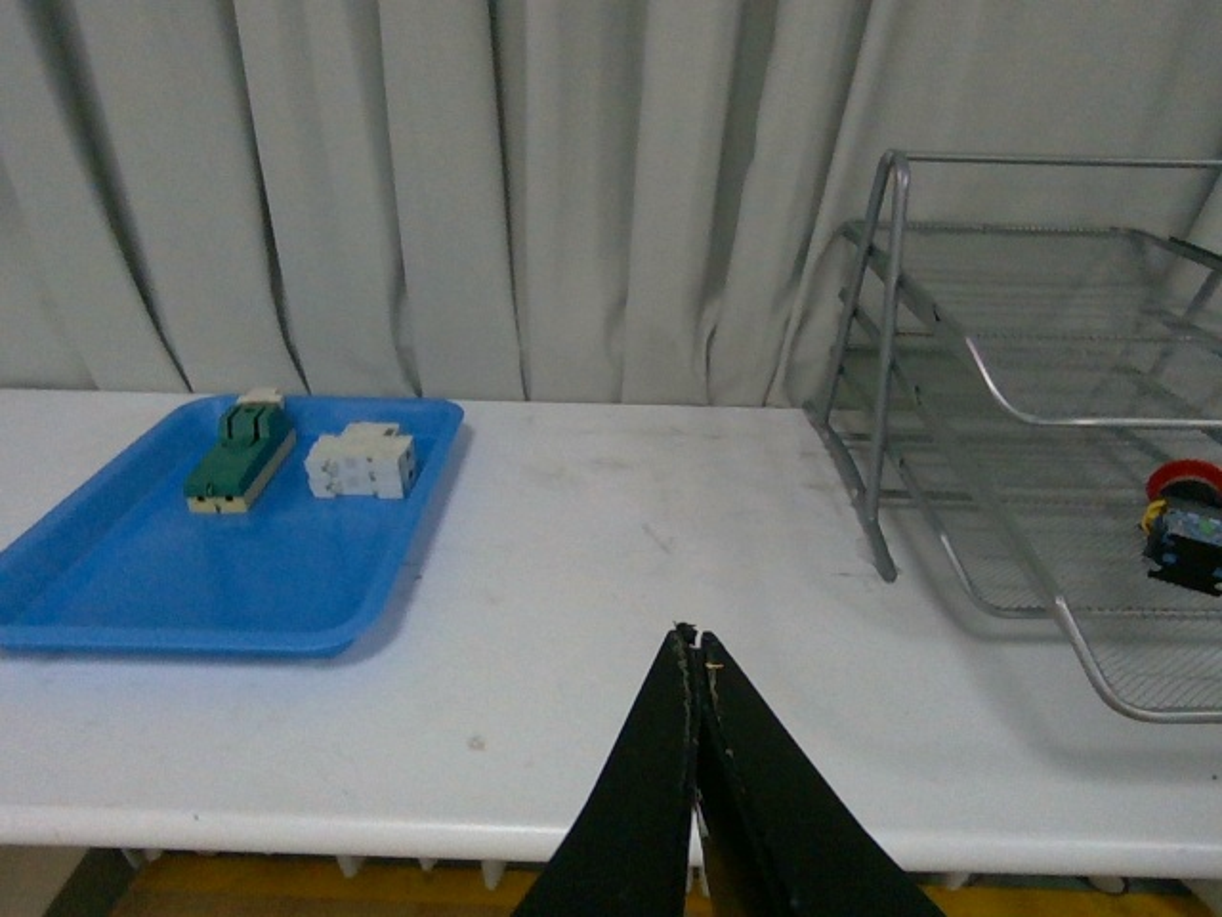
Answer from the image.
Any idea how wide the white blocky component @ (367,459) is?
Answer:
8.2 centimeters.
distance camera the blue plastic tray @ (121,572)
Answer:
52.6 centimeters.
